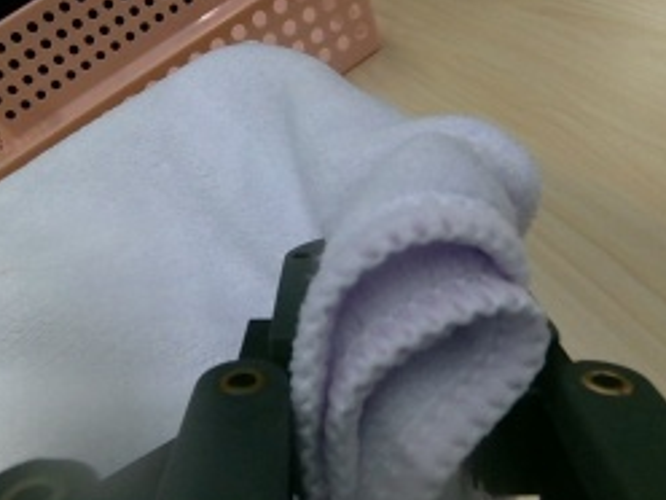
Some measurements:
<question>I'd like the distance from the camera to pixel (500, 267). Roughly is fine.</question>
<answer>Approx. 7cm.</answer>
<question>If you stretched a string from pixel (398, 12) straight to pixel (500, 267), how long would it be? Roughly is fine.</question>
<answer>Approx. 39cm.</answer>
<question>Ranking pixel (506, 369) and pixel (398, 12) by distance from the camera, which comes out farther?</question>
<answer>Pixel (398, 12).</answer>
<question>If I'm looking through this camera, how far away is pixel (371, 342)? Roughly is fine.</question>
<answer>Approx. 7cm.</answer>
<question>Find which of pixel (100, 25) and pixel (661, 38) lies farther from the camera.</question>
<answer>Pixel (100, 25).</answer>
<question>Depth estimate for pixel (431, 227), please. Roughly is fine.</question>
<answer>Approx. 7cm.</answer>
